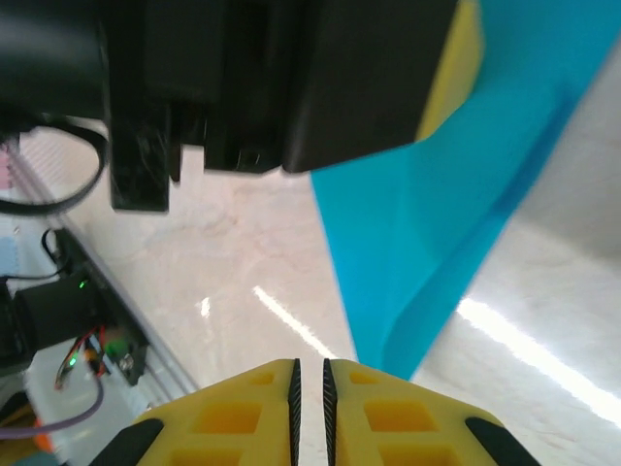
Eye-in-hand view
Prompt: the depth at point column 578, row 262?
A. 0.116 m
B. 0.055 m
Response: A

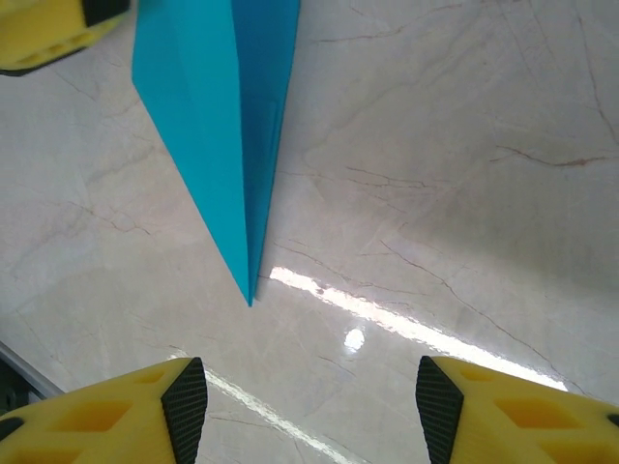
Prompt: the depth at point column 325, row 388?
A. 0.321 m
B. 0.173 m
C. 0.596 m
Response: B

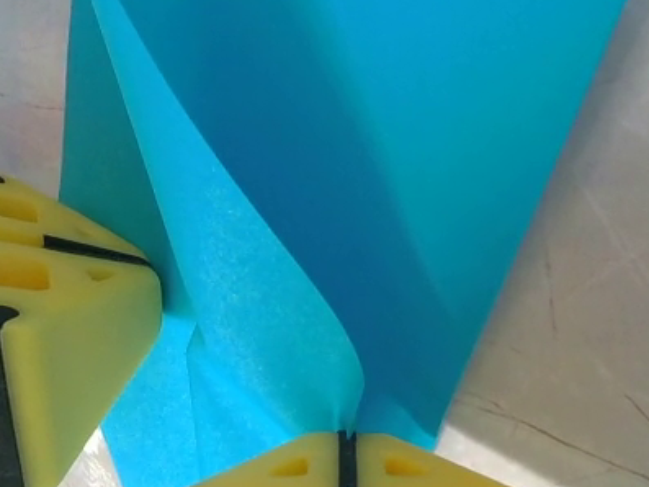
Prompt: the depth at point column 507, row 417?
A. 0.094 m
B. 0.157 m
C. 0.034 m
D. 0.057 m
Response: A

